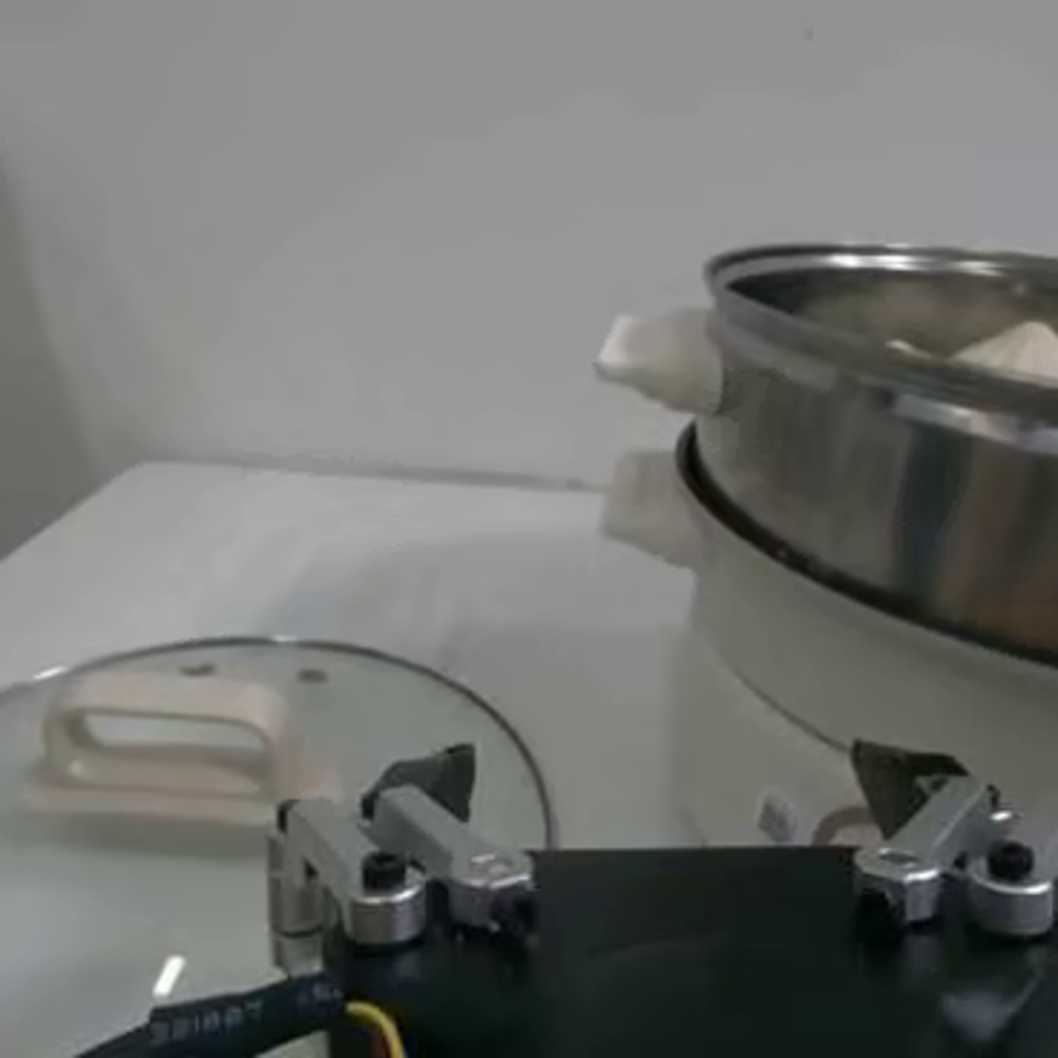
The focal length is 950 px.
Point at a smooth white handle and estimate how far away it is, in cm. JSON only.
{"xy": [656, 357], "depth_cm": 32.7}
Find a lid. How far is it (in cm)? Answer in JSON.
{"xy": [12, 886], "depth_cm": 34.0}
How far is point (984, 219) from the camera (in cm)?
63.4
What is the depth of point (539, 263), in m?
0.657
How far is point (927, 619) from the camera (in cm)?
26.0
